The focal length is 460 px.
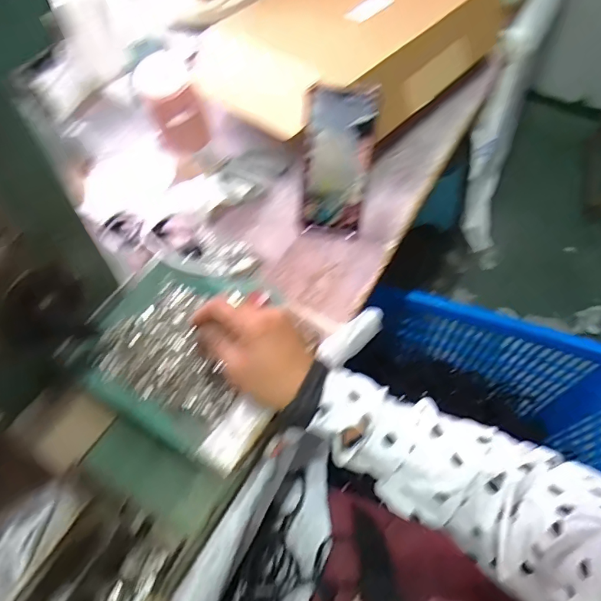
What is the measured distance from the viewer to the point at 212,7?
785 mm

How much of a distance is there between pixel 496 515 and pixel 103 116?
692 millimetres

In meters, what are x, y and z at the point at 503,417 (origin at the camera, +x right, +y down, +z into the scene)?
(0.511, 0.294, 1.155)

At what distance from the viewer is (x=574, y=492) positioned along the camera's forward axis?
0.298 meters

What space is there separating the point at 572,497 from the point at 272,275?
36.2 cm

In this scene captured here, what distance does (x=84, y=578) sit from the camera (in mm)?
283

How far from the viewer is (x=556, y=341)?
0.882m

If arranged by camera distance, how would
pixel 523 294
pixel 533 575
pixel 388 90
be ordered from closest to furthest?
pixel 533 575, pixel 388 90, pixel 523 294

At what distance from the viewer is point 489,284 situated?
148.2 cm

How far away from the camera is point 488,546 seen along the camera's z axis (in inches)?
12.71

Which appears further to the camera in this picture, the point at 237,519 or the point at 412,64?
the point at 412,64

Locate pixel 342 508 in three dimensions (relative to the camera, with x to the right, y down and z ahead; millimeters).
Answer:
(47, 237, 522)

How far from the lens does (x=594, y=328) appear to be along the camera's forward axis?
4.341 ft

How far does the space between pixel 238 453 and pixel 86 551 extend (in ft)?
0.385

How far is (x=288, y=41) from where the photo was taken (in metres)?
0.666

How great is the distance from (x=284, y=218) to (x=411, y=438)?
323mm

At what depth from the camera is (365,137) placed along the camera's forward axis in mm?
492

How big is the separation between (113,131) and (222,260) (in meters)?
0.297

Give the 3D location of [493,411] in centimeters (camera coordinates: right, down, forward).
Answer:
(48.8, 28.0, 116.2)

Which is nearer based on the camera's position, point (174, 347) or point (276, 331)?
point (276, 331)

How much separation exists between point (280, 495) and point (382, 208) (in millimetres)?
377

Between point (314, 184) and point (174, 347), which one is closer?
point (174, 347)

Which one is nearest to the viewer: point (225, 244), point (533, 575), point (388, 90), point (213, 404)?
point (533, 575)
